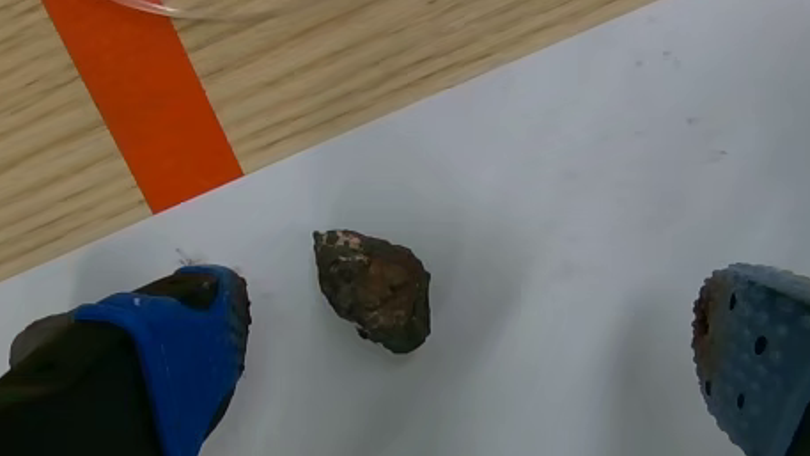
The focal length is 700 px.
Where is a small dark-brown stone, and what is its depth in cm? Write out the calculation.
Location: (374, 290)
Edge pixels: (321, 292), (428, 292)
Size in pixels = 428 - 321 = 107 px
True size ≈ 2.0 cm
Depth = focal length * true size / size in pixels = 700 * 2.0 / 107 = 13.1 cm
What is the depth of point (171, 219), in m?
0.14
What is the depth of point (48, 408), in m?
0.08
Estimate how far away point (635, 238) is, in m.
0.15
